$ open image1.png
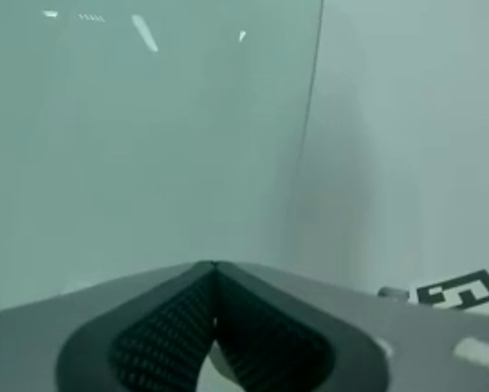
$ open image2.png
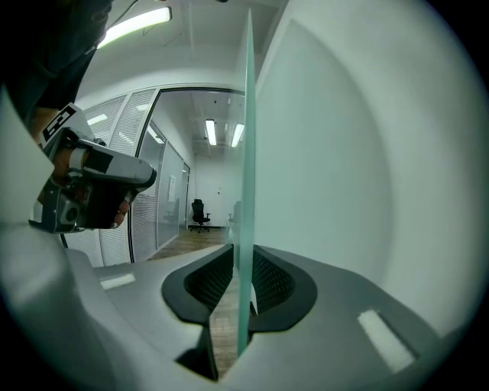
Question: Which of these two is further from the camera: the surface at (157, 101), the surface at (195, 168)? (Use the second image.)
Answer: The surface at (195, 168), by depth.

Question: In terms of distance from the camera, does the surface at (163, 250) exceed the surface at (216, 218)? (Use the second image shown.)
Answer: nope

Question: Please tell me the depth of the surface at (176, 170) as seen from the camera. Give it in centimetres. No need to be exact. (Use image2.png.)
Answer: It's 272cm away.

